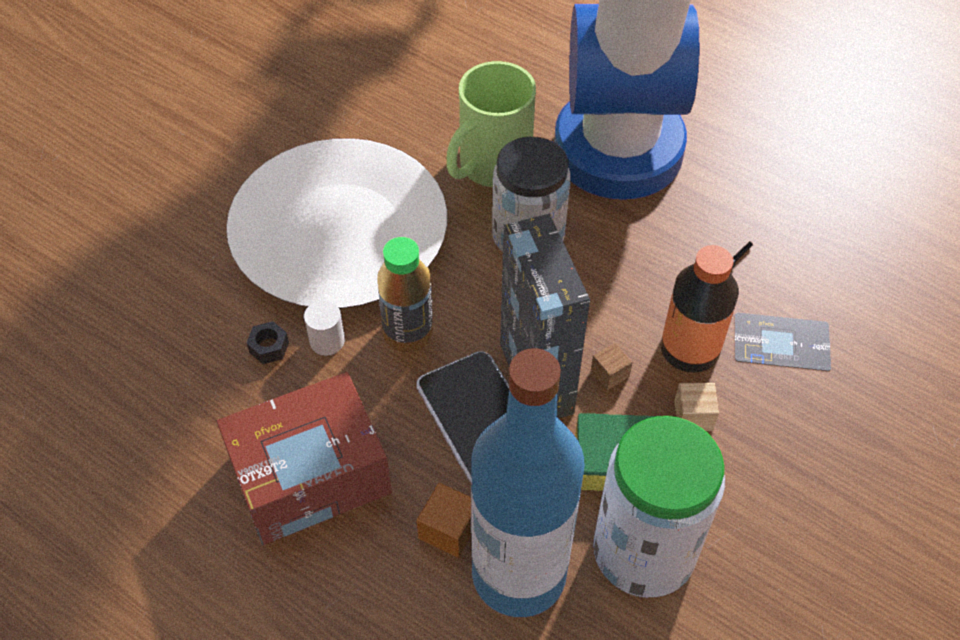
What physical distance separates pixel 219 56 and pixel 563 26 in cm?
38.5

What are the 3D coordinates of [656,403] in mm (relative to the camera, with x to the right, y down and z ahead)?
(156, 74, 1018)

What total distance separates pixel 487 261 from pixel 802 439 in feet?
1.096

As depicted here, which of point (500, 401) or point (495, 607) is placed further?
point (500, 401)

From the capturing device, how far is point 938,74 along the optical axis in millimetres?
1259

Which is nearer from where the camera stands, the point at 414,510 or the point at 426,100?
the point at 414,510

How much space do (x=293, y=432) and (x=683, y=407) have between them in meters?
0.327

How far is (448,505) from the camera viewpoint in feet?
3.017

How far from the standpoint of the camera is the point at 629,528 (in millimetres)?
827

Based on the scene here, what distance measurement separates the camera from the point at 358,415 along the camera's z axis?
93.5 cm

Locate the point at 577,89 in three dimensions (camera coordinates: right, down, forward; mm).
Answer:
(89, -210, 1052)

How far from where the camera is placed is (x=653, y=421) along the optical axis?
2.727 feet

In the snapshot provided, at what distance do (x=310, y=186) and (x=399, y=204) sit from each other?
9.3 centimetres

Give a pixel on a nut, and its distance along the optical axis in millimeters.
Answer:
(265, 334), 1049 millimeters

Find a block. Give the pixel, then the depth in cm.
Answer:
(697, 404), 98.2 cm

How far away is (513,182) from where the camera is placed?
1.025 metres

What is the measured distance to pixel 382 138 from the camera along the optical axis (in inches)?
47.29

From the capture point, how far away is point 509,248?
3.002 ft

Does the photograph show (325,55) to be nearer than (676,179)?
No
